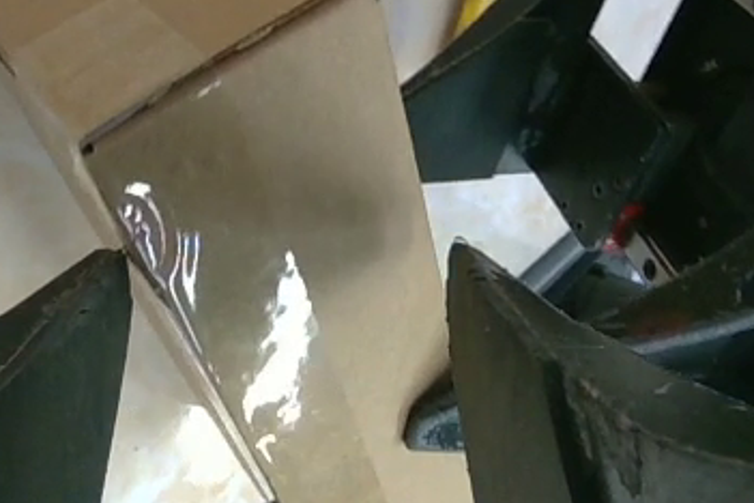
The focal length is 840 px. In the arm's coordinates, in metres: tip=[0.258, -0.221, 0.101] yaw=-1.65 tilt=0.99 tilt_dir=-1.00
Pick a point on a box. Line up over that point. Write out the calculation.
Box: pixel (194, 52)
Spot straight below the gripper: (285, 268)
Error right in the image ≈ -0.018 m
Error up in the image ≈ 0.042 m
Image right, in the arm's axes = (cos(yaw), sin(yaw)) = (cos(-1.65), sin(-1.65)) = (-0.079, -0.997)
Image up, in the arm's axes = (-sin(yaw), cos(yaw)) = (0.997, -0.079)
Move = error right × image right + error up × image up = -0.018 × (-0.079, -0.997) + 0.042 × (0.997, -0.079) = (0.043, 0.015) m
Goal = tip + move = (0.258, -0.221) + (0.043, 0.015) = (0.301, -0.206) m
Distance to move = √(0.043² + 0.015²) = 0.046 m
Lined up before the move (within 0.02 m)? 0.046 ≥ 0.02, so no
